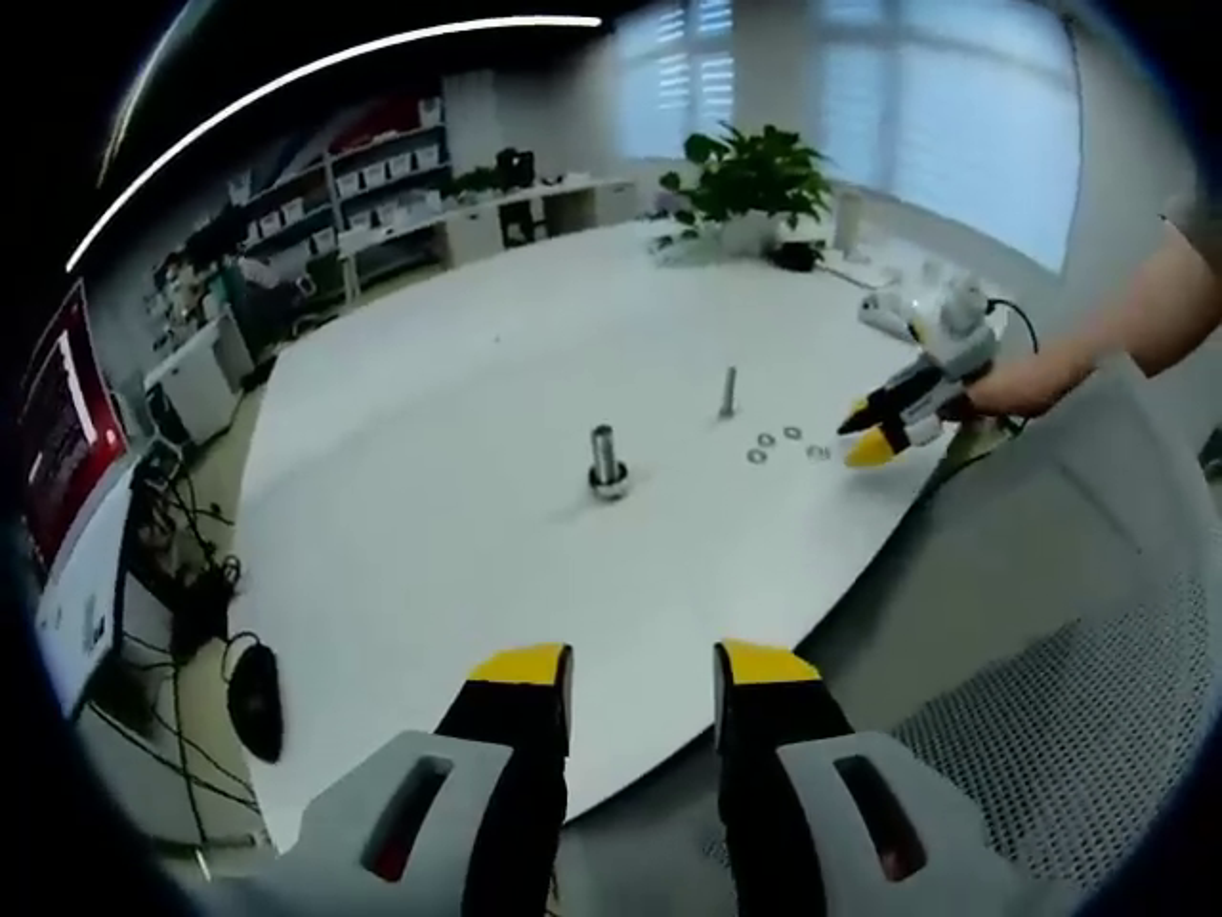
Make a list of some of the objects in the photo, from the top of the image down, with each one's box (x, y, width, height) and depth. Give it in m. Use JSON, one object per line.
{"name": "green potted plant", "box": [661, 122, 170, 132], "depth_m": 0.751}
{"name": "black office chair", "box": [496, 147, 48, 101], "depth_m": 2.790}
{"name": "green potted plant", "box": [441, 166, 59, 37], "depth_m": 2.494}
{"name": "white desk", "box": [338, 178, 298, 124], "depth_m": 2.368}
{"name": "white desk", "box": [231, 224, 714, 624], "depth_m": 0.328}
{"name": "silver metal bolt", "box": [592, 424, 27, 61], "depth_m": 0.340}

